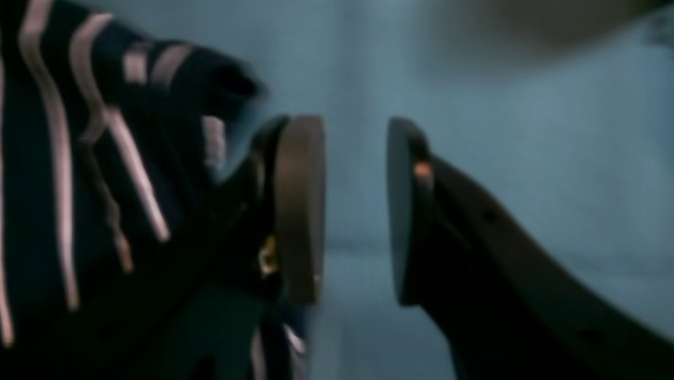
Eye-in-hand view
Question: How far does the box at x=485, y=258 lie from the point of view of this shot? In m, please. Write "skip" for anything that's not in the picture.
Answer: skip

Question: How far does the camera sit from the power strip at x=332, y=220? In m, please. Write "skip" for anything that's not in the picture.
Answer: skip

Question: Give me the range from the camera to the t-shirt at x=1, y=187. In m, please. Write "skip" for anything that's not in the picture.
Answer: 0.224

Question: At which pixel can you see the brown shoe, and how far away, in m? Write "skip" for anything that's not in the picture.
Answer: skip

